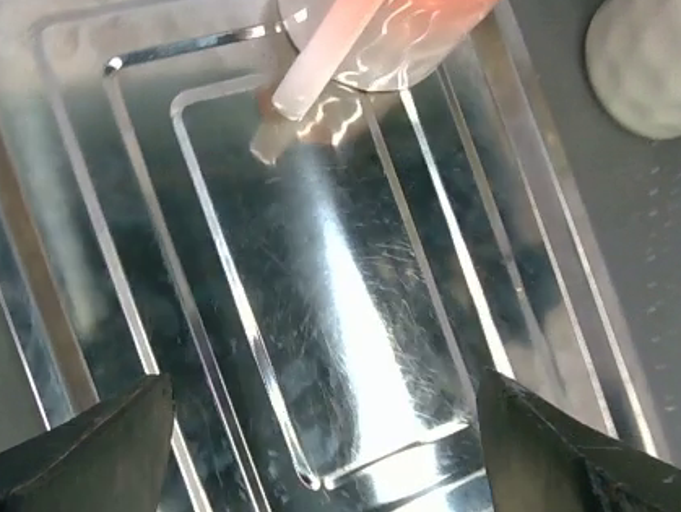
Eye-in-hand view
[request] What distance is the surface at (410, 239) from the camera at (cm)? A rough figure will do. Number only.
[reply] 29
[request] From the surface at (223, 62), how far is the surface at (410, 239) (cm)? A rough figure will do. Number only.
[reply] 11
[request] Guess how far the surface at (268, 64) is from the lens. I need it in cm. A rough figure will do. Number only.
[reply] 29
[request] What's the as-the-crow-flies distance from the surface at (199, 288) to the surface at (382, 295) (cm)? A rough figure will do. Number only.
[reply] 8
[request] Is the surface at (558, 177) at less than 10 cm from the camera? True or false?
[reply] false
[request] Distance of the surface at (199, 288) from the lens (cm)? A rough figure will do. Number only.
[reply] 26
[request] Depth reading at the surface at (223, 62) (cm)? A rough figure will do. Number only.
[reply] 28
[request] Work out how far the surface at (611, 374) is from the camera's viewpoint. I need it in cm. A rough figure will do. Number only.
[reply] 31
